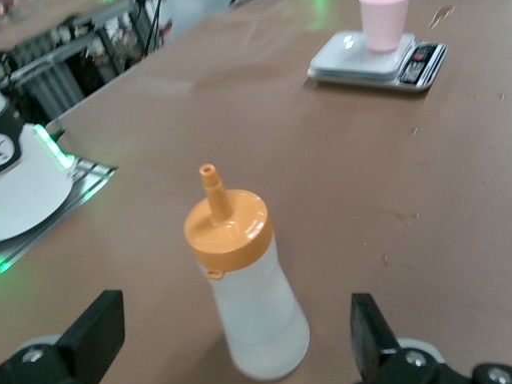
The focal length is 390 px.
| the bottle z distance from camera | 0.25 m |
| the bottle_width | 0.05 m |
